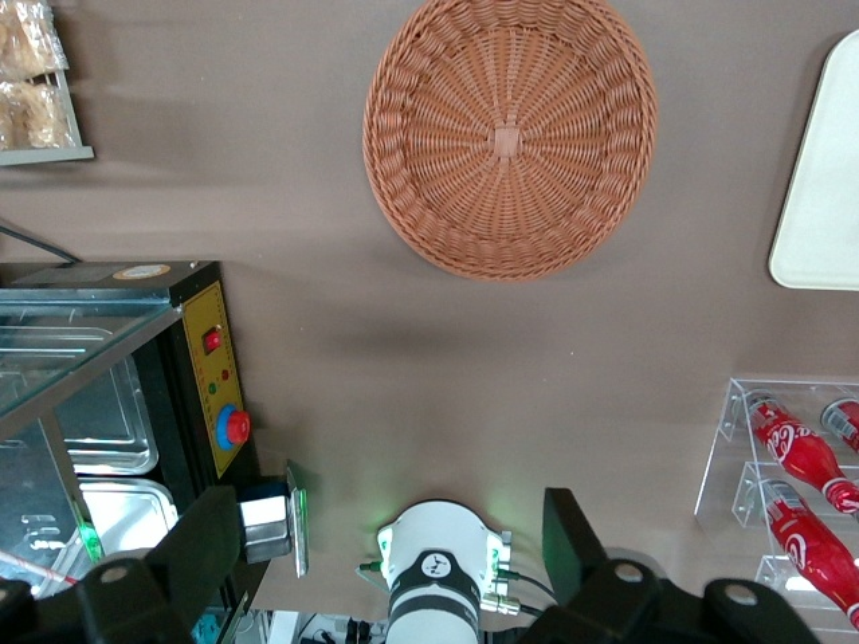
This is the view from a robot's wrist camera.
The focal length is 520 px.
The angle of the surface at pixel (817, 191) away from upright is 89°.
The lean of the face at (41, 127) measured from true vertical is 81°.
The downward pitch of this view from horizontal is 68°.
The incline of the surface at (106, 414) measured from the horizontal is 1°.
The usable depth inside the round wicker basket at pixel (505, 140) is 45 millimeters.
